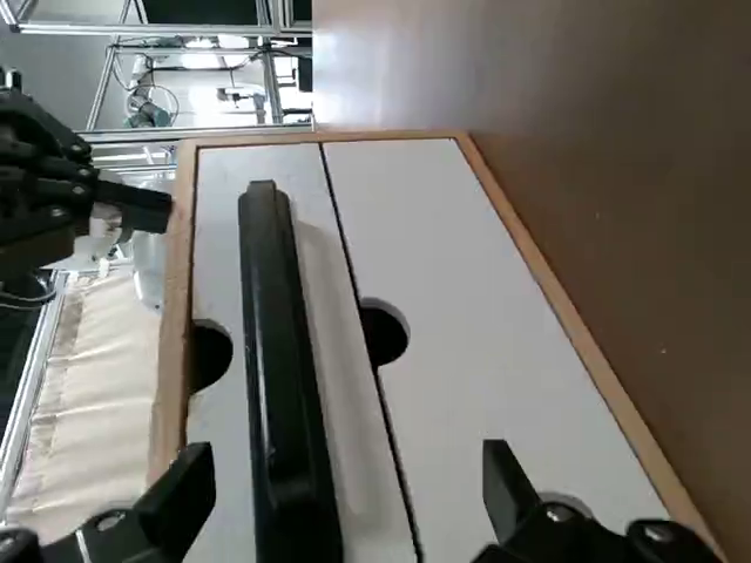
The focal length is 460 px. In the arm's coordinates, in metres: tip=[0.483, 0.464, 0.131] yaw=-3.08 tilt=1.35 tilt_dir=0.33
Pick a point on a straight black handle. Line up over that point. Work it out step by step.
Straight black handle: at (293, 483)
Going straight down, the gripper lands at: (352, 442)
Gap right in the image ≈ 0.008 m (as if seen from straight overhead; perspective puts the point's pixel left of the landing spot)
Gap up in the image ≈ -0.006 m
Image right, in the arm's axes = (cos(yaw), sin(yaw)) = (cos(-3.08), sin(-3.08)) = (-0.998, -0.062)
Image up, in the arm's axes = (-sin(yaw), cos(yaw)) = (0.062, -0.998)
Move = gap right × image right + gap up × image up = 0.008 × (-0.998, -0.062) + (-0.006) × (0.062, -0.998) = (-0.008, 0.005) m
New position = tip + move = (0.483, 0.464) + (-0.008, 0.005) = (0.475, 0.469) m
Distance to move = √((-0.008)² + 0.005²) = 0.009 m
Already lined up (within 0.02 m)? 0.009 < 0.02, so yes
